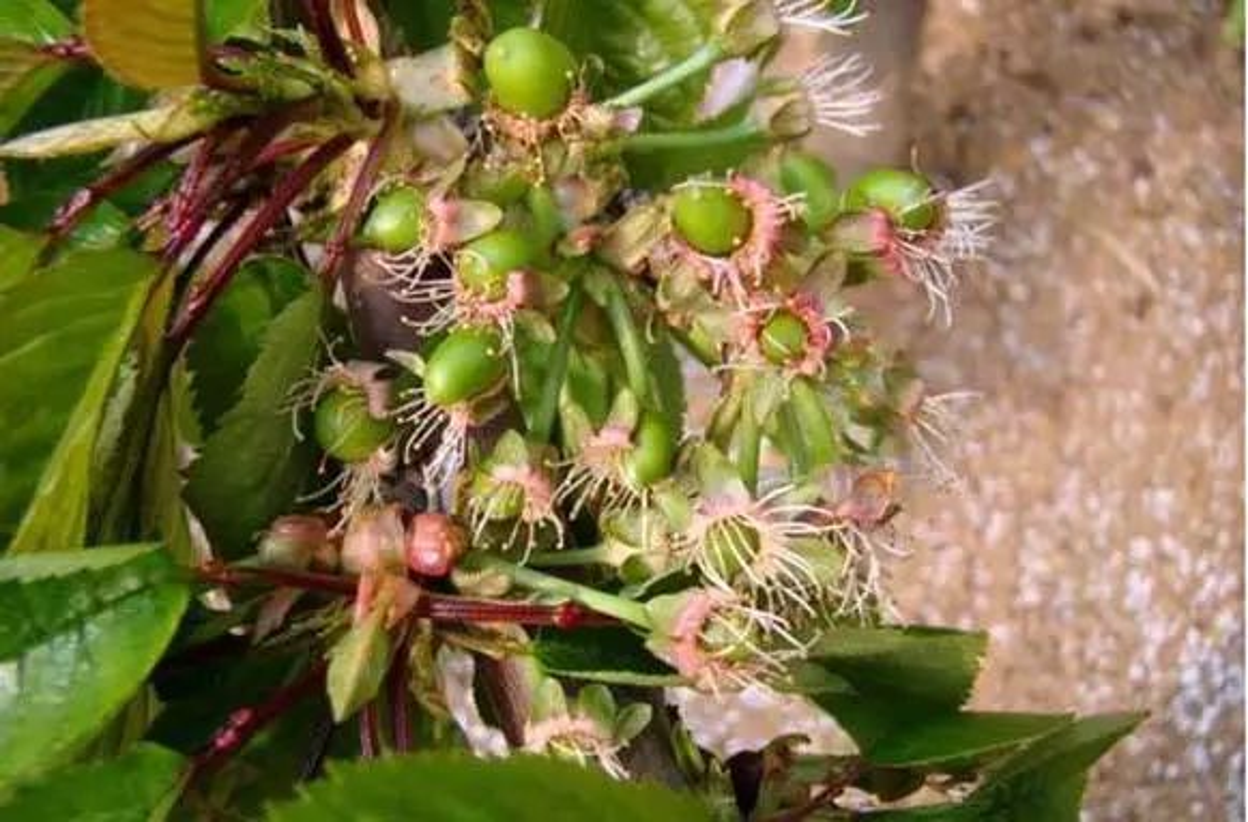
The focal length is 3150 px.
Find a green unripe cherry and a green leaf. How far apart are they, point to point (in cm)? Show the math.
Green unripe cherry: pixel (529, 71), depth: about 28.0 cm
Green leaf: pixel (258, 438), depth: about 29.3 cm
Gap in the image plane: about 4.2 cm
Depth gap = 29.3 - 28.0 = 1.3 cm
Straight-line distance = sqrt(gap in the image plane^2 + depth gap^2) = sqrt(4.2^2 + 1.3^2) = 4.4 cm
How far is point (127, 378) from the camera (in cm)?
28.8
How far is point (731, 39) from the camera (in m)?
0.297
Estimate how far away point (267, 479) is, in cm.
29.6
